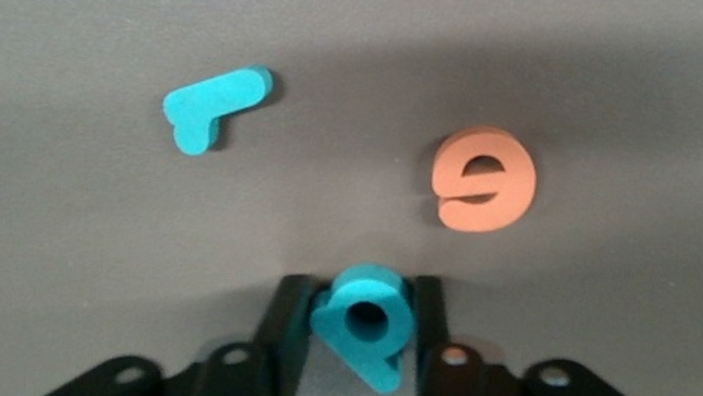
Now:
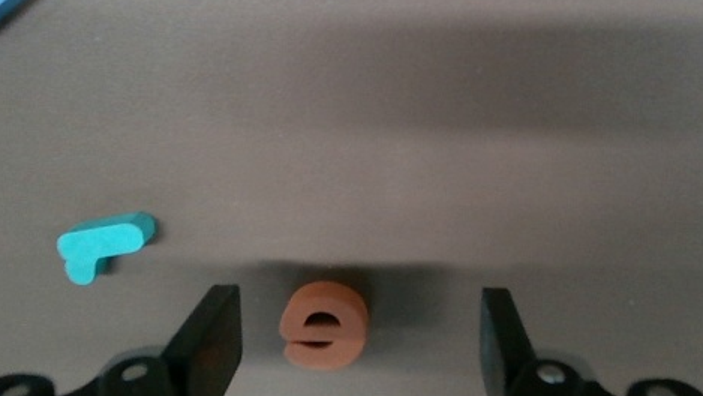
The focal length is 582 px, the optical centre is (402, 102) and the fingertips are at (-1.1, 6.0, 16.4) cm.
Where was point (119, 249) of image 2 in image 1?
[236, 104]
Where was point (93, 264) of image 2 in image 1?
[207, 127]
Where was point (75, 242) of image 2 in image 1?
[185, 100]
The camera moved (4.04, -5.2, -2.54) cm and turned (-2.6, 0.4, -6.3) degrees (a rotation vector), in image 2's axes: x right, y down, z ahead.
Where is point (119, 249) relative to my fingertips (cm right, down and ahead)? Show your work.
Match in image 1: (236, 104)
Lens distortion: small
Without the rotation = (236, 104) rotated by (2.6, -0.4, 6.3) degrees = (234, 59)
Disparity in y = 59 - 249 = -190 px
Pixels from centre = 59 - 102 = -43 px
Depth = (focal length * move down - pixels from centre * move ahead) / disparity = (582 * (-5.2) - (-43) * (-2.54)) / (-190) = (-3026.4 - 109.22) / (-190) = -3135.62 / (-190) = 16.5 cm
Right of the camera = (x - centre x) * depth / focal length = (119 - 402) * 16.5 / 582 = -8.0 cm
Down from the camera = (y - centre y) * depth / focal length = (249 - 102) * 16.5 / 582 = 4.2 cm
Offset = (right, down, depth) - fingertips = (-8.0, 4.2, 16.5) - (-1.1, 6.0, 16.4) = (-6.9, -1.8, 0.1) cm
Is that point where the fingertips would close? no
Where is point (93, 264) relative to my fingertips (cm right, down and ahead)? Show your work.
Match in image 1: (207, 127)
Lens distortion: small
Without the rotation = (207, 127) rotated by (2.6, -0.4, 6.3) degrees = (202, 79)
Disparity in y = 79 - 264 = -185 px
Pixels from centre = 79 - 102 = -23 px
Depth = (focal length * move down - pixels from centre * move ahead) / disparity = (582 * (-5.2) - (-23) * (-2.54)) / (-185) = (-3026.4 - 58.42) / (-185) = -3084.82 / (-185) = 16.7 cm
Right of the camera = (x - centre x) * depth / focal length = (93 - 402) * 16.7 / 582 = -8.9 cm
Down from the camera = (y - centre y) * depth / focal length = (264 - 102) * 16.7 / 582 = 4.6 cm
Offset = (right, down, depth) - fingertips = (-8.9, 4.6, 16.7) - (-1.1, 6.0, 16.4) = (-7.8, -1.4, 0.3) cm
Is that point where the fingertips would close? no
